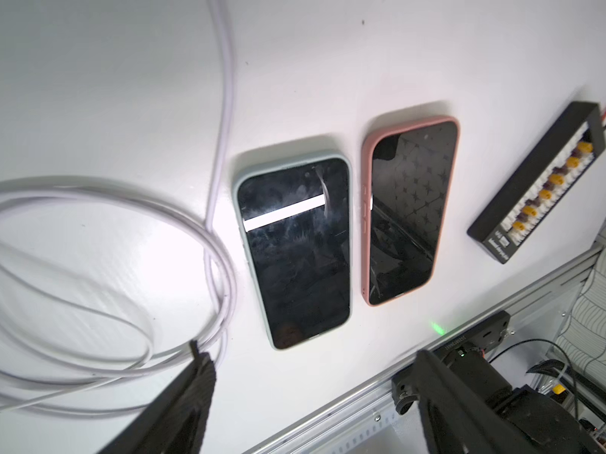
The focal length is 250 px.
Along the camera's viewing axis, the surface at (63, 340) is 148 mm out.
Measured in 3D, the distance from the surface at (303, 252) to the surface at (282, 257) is 14 mm.
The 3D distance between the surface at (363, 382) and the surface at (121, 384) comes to 234 mm.
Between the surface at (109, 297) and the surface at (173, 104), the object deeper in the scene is the surface at (109, 297).
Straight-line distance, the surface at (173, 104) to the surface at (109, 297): 102 mm.
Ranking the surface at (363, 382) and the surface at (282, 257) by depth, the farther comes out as the surface at (363, 382).
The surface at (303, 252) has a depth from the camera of 169 mm.
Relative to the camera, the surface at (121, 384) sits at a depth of 176 mm.
